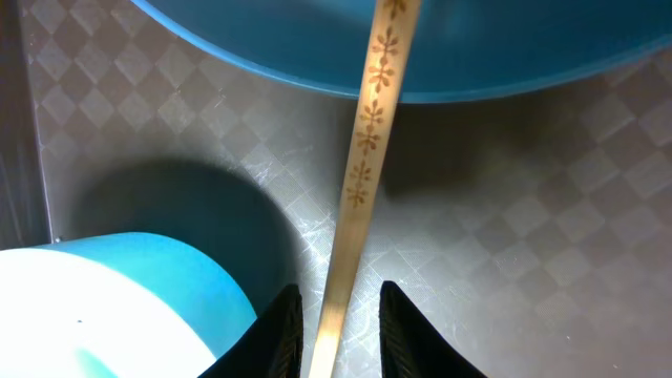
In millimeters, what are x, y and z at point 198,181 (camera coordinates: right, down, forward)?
(-54, -2, 136)

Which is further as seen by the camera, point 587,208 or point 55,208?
point 55,208

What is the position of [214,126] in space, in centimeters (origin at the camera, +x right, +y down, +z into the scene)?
(-4.5, -2.3, 13.0)

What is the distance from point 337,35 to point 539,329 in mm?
128

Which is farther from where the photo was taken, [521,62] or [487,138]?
[487,138]

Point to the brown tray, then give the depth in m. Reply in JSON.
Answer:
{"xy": [18, 137], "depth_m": 0.141}

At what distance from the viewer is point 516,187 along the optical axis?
0.118 meters

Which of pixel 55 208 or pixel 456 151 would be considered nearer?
pixel 456 151

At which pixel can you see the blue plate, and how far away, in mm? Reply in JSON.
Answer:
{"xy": [474, 53], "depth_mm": 87}

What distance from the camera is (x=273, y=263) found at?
139 mm

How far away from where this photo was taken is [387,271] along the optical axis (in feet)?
0.433

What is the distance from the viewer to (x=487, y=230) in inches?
4.82

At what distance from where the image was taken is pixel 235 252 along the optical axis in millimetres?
140

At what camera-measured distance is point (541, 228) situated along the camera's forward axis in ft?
0.392

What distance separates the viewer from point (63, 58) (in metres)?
0.133

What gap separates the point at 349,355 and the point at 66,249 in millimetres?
109

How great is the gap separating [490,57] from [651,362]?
13.1cm

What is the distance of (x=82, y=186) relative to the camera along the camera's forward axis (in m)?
0.145

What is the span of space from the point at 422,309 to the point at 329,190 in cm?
5.9
